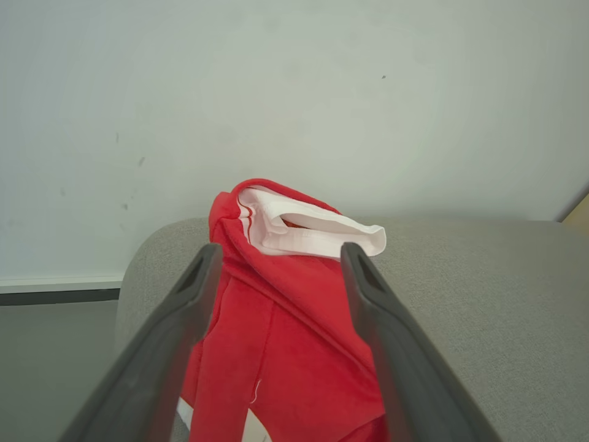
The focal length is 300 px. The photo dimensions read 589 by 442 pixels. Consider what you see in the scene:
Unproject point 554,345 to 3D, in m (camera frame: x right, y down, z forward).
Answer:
(0.303, 0.144, 0.321)

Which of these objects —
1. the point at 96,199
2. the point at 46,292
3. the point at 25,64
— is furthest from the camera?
the point at 46,292

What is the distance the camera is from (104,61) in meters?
0.375

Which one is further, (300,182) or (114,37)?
(300,182)

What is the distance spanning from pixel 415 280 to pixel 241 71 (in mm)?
362

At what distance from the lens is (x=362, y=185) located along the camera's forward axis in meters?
0.589

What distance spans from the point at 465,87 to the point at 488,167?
208 millimetres

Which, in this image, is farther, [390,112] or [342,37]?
[390,112]

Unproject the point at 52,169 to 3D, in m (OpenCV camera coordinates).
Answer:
(-0.362, -0.078, 0.435)

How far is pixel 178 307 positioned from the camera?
78mm

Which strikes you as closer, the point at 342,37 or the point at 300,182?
the point at 342,37

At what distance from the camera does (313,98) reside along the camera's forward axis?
46.5cm

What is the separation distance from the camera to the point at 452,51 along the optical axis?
1.522 feet

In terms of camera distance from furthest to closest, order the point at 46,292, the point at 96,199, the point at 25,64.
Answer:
1. the point at 46,292
2. the point at 96,199
3. the point at 25,64

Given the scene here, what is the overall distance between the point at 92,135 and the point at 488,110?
654 millimetres

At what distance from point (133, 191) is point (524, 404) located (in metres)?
0.579

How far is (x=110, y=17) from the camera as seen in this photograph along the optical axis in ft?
1.152

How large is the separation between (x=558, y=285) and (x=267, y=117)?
0.505 m

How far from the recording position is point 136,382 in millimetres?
58

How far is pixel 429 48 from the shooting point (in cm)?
45.4

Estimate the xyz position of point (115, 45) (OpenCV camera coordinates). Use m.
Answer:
(-0.219, -0.216, 0.368)

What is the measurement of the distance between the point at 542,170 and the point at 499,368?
0.597m

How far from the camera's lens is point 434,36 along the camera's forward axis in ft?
1.463
